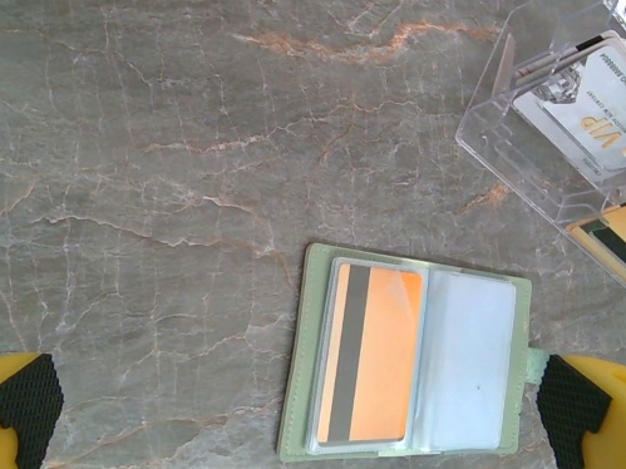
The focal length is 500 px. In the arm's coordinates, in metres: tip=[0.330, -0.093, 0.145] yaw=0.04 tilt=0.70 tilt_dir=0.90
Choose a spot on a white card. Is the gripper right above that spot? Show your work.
White card: pixel (600, 113)
Going straight down, the gripper lands at: (153, 294)
Offset right in the image ≈ 0.232 m
Offset up in the image ≈ 0.087 m
Image right, in the arm's axes = (cos(yaw), sin(yaw)) = (cos(0.04), sin(0.04)) = (0.999, 0.040)
Image up, in the arm's axes = (-sin(yaw), cos(yaw)) = (-0.040, 0.999)
Move = offset right × image right + offset up × image up = 0.232 × (0.999, 0.040) + 0.087 × (-0.040, 0.999) = (0.228, 0.096) m
Goal = tip + move = (0.330, -0.093) + (0.228, 0.096) = (0.558, 0.003) m
Length of the move = √(0.228² + 0.096²) = 0.247 m
Lined up (within 0.02 m)? 0.247 ≥ 0.02, so no
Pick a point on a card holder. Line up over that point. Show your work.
Card holder: pixel (468, 356)
Going straight down, the gripper lands at: (153, 294)
Offset right in the image ≈ 0.172 m
Offset up in the image ≈ -0.048 m
Image right, in the arm's axes = (cos(yaw), sin(yaw)) = (cos(0.04), sin(0.04)) = (0.999, 0.040)
Image up, in the arm's axes = (-sin(yaw), cos(yaw)) = (-0.040, 0.999)
Move = offset right × image right + offset up × image up = 0.172 × (0.999, 0.040) + (-0.048) × (-0.040, 0.999) = (0.174, -0.041) m
Goal = tip + move = (0.330, -0.093) + (0.174, -0.041) = (0.504, -0.134) m
Length of the move = √(0.174² + (-0.041)²) = 0.179 m
Lined up already (within 0.02 m)? 0.179 ≥ 0.02, so no
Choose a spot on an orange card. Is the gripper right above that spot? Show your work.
Orange card: pixel (381, 353)
Going straight down, the gripper lands at: (153, 294)
Offset right in the image ≈ 0.114 m
Offset up in the image ≈ -0.039 m
Image right, in the arm's axes = (cos(yaw), sin(yaw)) = (cos(0.04), sin(0.04)) = (0.999, 0.040)
Image up, in the arm's axes = (-sin(yaw), cos(yaw)) = (-0.040, 0.999)
Move = offset right × image right + offset up × image up = 0.114 × (0.999, 0.040) + (-0.039) × (-0.040, 0.999) = (0.115, -0.034) m
Goal = tip + move = (0.330, -0.093) + (0.115, -0.034) = (0.445, -0.127) m
Length of the move = √(0.115² + (-0.034)²) = 0.120 m
Lined up (within 0.02 m)? 0.120 ≥ 0.02, so no
